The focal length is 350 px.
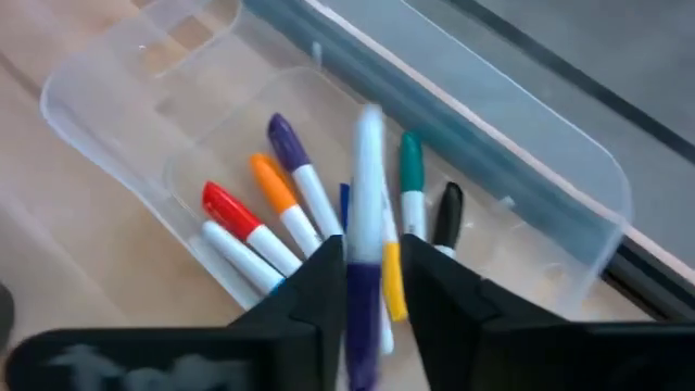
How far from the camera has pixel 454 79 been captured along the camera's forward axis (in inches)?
9.00

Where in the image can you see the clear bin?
[521, 142]

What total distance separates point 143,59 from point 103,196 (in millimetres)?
97

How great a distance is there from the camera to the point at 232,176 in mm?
208

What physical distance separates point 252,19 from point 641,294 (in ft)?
0.976

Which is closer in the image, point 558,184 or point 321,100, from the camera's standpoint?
point 558,184

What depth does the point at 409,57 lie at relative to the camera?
0.736 feet

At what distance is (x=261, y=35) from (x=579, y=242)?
0.786 ft

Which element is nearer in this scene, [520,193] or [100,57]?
[520,193]

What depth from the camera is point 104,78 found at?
0.747 feet

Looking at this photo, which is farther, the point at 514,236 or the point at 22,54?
the point at 22,54

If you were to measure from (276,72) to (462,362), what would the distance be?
211mm

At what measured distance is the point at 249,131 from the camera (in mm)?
219

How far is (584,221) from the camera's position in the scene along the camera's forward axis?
0.192m

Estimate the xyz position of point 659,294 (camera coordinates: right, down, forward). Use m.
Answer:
(0.172, 0.055, 0.191)

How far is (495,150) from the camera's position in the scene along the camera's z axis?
0.669ft

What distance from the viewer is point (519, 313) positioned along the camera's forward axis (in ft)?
0.207

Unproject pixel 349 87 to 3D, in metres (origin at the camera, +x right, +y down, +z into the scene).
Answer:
(0.003, -0.070, 0.231)
